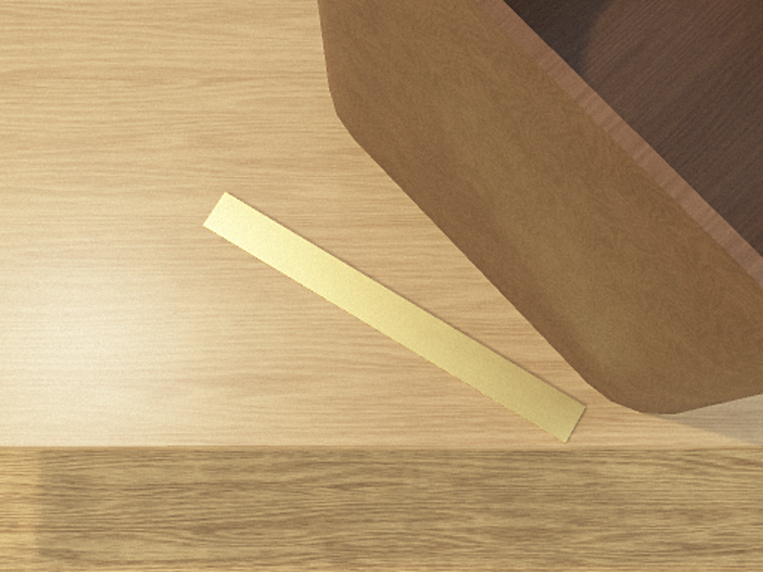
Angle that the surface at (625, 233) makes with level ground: 90°
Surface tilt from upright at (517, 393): 90°
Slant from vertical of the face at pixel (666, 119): 90°
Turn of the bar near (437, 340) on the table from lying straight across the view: 31°
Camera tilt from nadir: 11°
